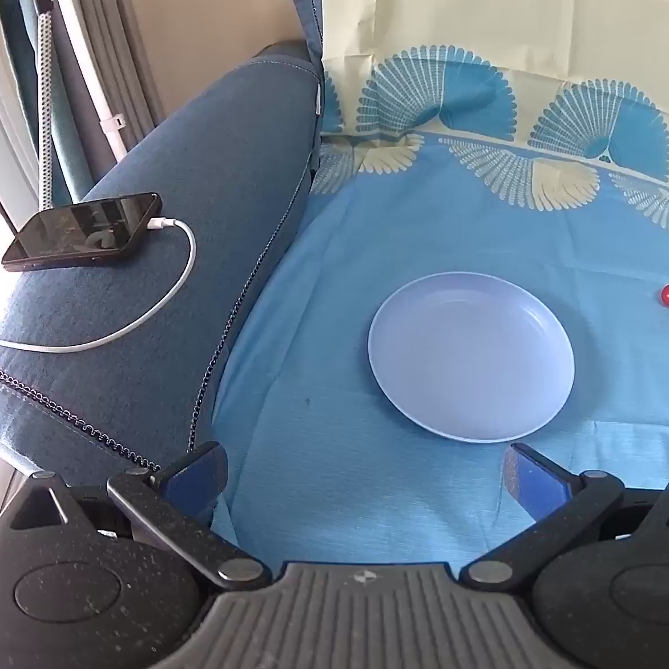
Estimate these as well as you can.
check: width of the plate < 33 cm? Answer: yes
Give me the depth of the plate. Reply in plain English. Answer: It's about 39.4 cm away.
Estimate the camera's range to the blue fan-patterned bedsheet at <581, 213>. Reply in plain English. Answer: The depth is 52.9 cm.
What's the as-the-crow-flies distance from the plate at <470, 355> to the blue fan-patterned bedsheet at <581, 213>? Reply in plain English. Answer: Approximately 31.3 cm.
